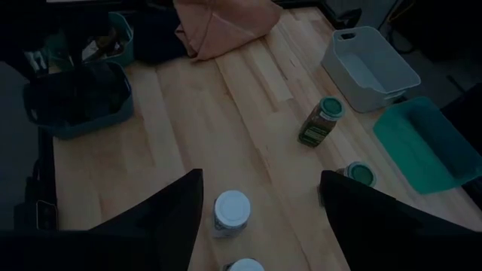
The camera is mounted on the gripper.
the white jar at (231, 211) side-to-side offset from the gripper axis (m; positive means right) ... -0.025
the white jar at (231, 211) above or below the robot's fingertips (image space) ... below
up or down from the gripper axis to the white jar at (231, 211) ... down
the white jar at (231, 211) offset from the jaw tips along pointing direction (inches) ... 6.1
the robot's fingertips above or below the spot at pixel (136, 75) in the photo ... below
